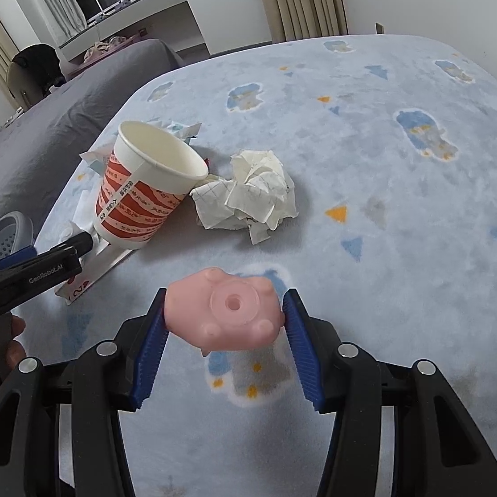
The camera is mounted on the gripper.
direct distance the pink rubber toy near [225, 313]–the bed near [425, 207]	16.5 cm
the pink rubber toy depth (from camera)	9.8 cm
the striped paper cup tip-to-tip length	9.6 cm
the bed camera distance	16.0 cm
